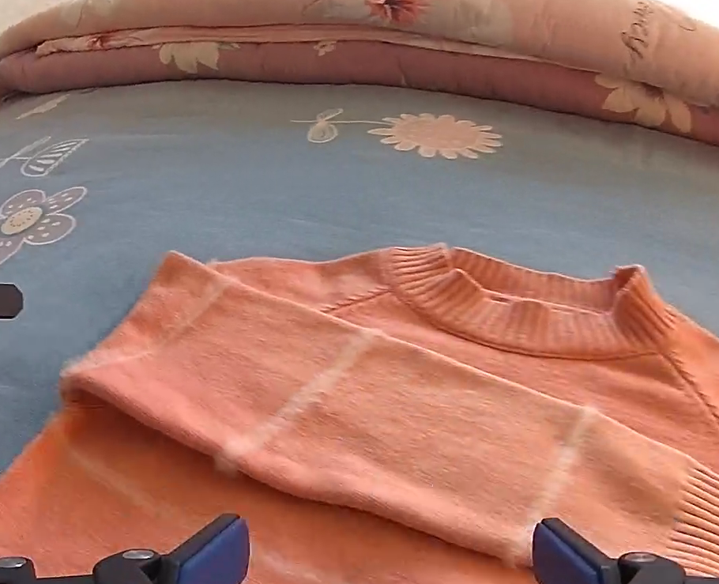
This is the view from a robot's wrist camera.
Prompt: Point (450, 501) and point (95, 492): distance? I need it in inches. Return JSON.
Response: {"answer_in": 7.3}

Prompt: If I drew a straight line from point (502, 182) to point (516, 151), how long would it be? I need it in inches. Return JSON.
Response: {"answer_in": 3.5}

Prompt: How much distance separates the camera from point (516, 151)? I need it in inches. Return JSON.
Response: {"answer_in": 24.8}

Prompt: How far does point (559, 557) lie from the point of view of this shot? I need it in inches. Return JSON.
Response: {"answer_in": 4.6}

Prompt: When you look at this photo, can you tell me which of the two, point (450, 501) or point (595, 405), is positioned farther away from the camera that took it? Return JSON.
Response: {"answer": "point (595, 405)"}

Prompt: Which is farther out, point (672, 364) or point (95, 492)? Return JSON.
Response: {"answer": "point (672, 364)"}

